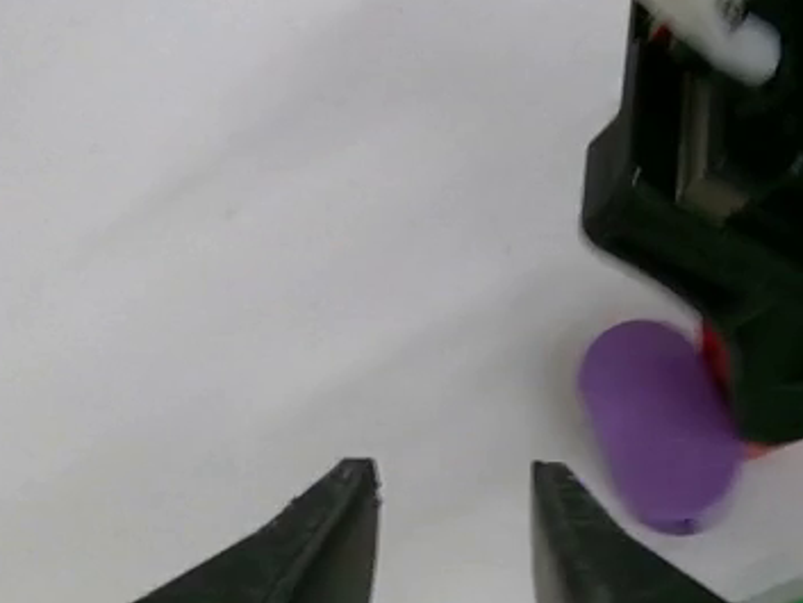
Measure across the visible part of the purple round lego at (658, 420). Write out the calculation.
Real size ≈ 6.4 cm
Opposite edges: (617, 329), (704, 521)
Apparent size = sqrt((704 - 617)^2 + (521 - 329)^2) = 211 px
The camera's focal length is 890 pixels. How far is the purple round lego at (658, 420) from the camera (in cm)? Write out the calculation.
Distance from the camera = focal length * real size / apparent size = 890 * 6.4 / 211 = 27.0 cm
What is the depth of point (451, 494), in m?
0.313
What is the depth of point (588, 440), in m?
0.304
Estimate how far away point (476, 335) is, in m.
0.321
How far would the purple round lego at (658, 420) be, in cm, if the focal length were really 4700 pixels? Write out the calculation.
Distance from the camera = focal length * real size / apparent size = 4700 * 6.4 / 211 = 142.6 cm
